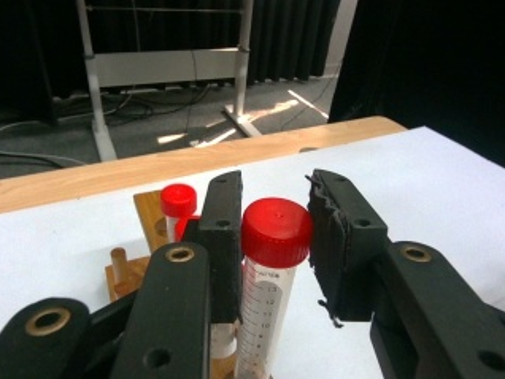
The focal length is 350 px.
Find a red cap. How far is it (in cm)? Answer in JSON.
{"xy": [275, 219], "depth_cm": 9.1}
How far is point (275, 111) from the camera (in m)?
2.110
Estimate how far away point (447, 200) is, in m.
0.455
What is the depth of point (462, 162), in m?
0.546
